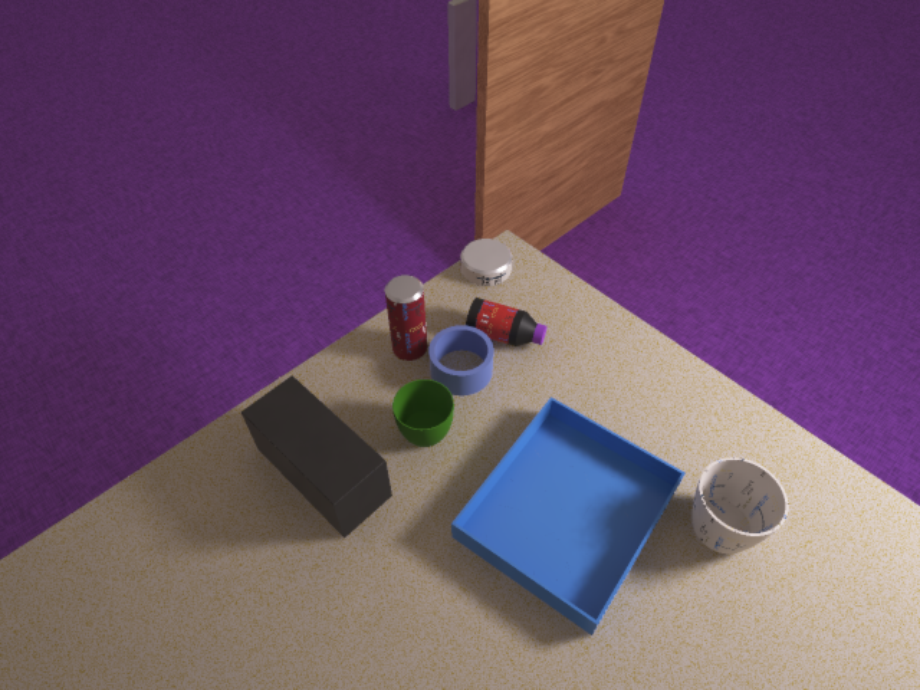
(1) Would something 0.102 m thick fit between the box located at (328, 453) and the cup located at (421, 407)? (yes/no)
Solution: no
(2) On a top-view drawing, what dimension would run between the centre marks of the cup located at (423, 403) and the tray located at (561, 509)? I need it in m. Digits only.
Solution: 0.220
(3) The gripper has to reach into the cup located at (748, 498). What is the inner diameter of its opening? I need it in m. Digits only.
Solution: 0.092
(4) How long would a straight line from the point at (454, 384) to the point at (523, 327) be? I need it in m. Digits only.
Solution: 0.136
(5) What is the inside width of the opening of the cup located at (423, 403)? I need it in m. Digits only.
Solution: 0.077
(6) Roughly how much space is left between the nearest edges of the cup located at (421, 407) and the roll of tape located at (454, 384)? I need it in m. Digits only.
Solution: 0.029
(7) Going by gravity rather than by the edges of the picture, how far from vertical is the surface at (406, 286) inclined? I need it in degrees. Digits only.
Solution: 90
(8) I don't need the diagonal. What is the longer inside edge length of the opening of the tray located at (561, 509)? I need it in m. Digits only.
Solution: 0.219
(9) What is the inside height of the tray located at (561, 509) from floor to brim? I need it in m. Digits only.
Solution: 0.036
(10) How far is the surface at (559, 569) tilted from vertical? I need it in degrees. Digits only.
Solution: 90
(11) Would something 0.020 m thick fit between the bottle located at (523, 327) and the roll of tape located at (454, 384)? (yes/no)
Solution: no
